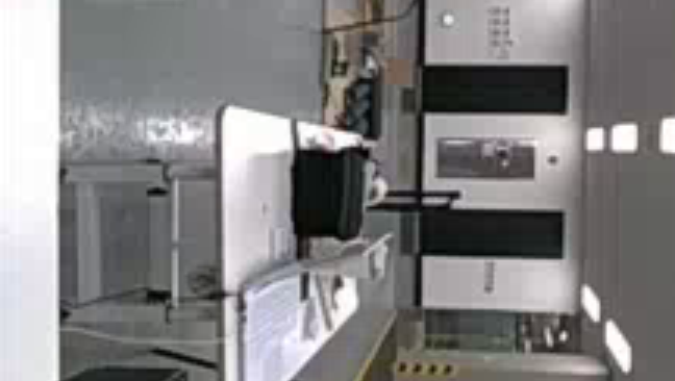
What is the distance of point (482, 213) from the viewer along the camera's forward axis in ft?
27.658

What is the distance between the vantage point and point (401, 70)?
8107 mm

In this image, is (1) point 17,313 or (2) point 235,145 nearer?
(1) point 17,313

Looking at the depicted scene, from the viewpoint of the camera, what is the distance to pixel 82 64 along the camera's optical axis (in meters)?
2.131

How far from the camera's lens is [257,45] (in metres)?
3.508

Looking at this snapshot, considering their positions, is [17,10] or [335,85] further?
[335,85]

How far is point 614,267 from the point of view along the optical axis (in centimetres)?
713.5

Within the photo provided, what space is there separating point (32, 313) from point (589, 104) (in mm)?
8340

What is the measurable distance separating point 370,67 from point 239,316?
4755mm

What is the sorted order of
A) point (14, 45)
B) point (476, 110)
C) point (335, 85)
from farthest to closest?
point (476, 110)
point (335, 85)
point (14, 45)

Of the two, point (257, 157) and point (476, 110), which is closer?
point (257, 157)

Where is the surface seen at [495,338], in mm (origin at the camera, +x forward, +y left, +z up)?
(8584, -2050, -1922)

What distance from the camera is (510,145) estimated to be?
8.309 meters

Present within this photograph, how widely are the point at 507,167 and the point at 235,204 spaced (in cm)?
746.3

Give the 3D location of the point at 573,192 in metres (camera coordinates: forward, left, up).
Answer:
(8.255, -2.991, -0.018)

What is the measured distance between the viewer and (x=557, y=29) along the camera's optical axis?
319.02 inches

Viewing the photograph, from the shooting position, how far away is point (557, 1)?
807.4 cm

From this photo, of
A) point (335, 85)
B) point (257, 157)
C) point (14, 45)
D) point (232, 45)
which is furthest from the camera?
point (335, 85)

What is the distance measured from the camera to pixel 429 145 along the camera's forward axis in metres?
8.447

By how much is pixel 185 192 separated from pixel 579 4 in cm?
696.6

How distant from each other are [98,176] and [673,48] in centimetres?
497.4

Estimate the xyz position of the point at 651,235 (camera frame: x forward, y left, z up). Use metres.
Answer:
(5.655, -2.772, -0.402)

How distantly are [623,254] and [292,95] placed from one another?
440.8cm
